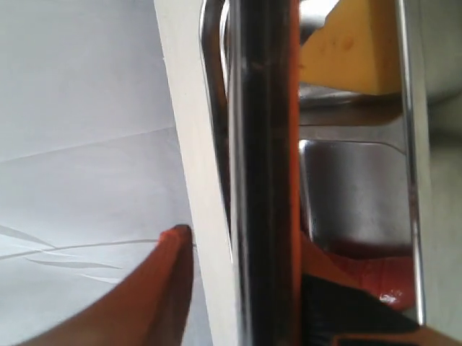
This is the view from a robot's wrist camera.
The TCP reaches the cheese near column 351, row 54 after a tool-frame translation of 49 millimetres to the right, 59 millimetres up and 54 millimetres forward.
